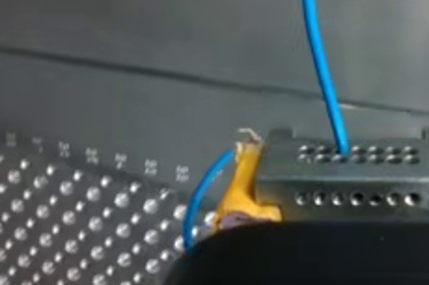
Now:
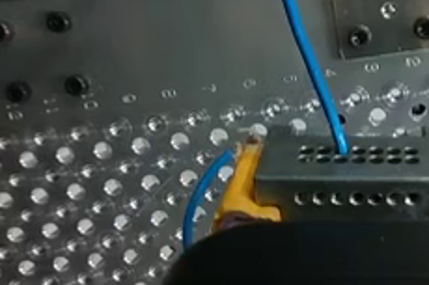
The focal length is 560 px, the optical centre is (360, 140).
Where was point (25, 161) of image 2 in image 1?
out of view
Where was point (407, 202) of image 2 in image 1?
moved
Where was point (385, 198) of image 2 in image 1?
moved
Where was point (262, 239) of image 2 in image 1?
on the gripper
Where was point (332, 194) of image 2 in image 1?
moved
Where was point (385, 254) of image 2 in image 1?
on the gripper
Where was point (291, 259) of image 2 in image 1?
on the gripper
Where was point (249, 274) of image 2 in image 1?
on the gripper
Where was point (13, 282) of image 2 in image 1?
out of view
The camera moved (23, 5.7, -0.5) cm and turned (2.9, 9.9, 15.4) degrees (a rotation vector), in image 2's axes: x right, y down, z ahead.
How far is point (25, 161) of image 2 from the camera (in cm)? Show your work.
In image 1: out of view, so can't triangulate
Estimated depth ≈ 29.2 cm
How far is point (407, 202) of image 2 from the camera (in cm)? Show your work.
In image 1: it moved, so can't triangulate
Estimated depth ≈ 11.8 cm
